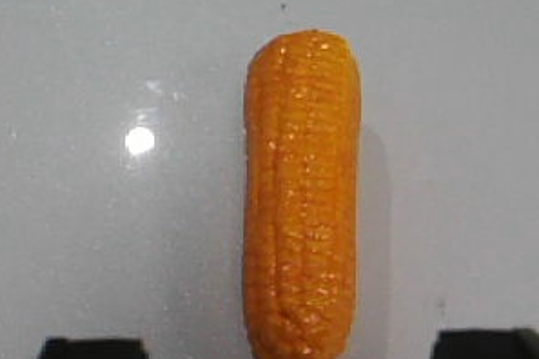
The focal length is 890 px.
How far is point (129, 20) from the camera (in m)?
0.396
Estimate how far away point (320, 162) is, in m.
0.307
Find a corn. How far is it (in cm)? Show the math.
Location: (303, 97)
Edge pixels: (246, 214), (355, 215)
Span in pixels = sqrt((355 - 246)^2 + (215 - 214)^2) = 109 px
True span: about 3.7 cm
Distance = focal length * true span / span in pixels = 890 * 3.7 / 109 = 30.2 cm
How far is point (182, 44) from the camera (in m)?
0.388
